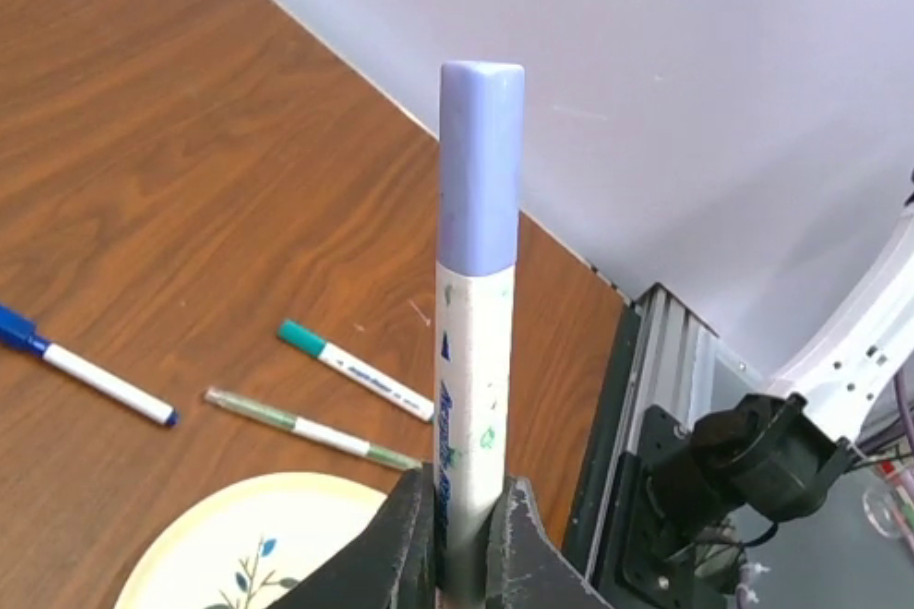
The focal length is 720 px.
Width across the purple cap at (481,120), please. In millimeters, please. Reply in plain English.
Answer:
Roughly 11mm.
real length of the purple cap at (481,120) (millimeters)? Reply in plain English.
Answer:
I'd guess 28mm.
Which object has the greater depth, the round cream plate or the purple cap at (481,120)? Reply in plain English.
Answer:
The round cream plate sits farther back.
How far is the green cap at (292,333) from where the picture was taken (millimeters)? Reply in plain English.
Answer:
It's roughly 464mm from the lens.
